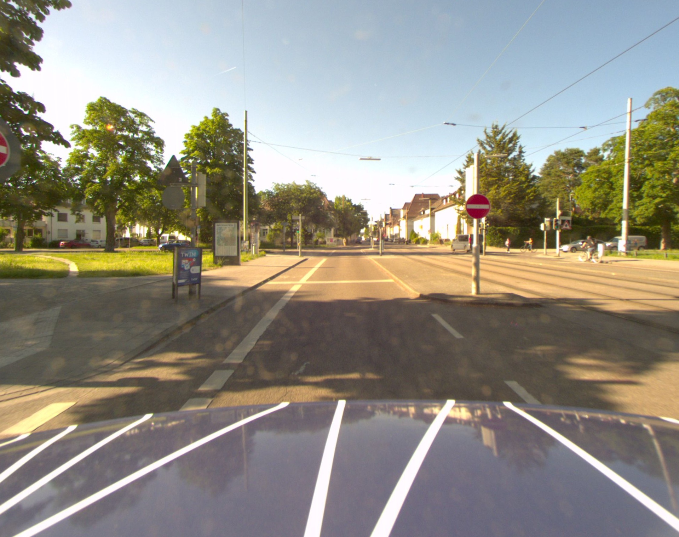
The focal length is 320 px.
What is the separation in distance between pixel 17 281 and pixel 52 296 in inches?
166

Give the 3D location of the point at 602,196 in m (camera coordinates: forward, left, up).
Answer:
(26.55, -22.28, 6.11)

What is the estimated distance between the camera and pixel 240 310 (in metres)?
7.78

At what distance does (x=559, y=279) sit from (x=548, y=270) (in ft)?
12.8

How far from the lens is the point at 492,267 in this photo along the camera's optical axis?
16.4 metres

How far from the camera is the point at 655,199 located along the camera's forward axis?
2499cm

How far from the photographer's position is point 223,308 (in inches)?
303

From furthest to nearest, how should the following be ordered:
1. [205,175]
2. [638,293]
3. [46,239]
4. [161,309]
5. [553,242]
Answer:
[46,239] → [553,242] → [205,175] → [638,293] → [161,309]

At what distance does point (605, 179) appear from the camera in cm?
2739

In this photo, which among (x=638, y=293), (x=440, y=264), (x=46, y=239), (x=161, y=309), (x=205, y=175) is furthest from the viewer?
(x=46, y=239)

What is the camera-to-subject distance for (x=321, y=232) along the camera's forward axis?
6099 centimetres

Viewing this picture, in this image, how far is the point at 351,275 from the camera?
553 inches

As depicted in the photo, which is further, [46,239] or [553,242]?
[46,239]

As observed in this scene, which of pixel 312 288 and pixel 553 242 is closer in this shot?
pixel 312 288

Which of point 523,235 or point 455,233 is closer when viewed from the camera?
point 523,235

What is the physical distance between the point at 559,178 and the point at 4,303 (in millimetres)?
73285

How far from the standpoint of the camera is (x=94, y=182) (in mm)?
32137

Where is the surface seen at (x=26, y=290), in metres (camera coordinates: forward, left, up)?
(9.29, 8.84, -0.59)

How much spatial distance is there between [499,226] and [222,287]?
1709 inches

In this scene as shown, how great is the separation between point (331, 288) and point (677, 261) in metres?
22.9

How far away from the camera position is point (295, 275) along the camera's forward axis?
47.2 feet

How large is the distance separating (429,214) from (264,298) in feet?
244

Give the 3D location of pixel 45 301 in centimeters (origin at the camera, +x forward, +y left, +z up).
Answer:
(801, 715, -77)
